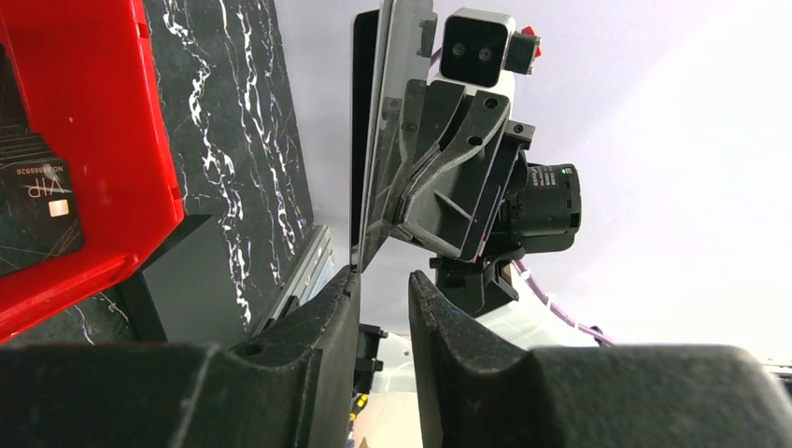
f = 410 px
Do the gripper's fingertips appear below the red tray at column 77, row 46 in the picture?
Yes
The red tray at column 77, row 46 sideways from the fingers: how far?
Left 161 mm
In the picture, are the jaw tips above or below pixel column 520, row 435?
Above
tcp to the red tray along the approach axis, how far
About 126 mm
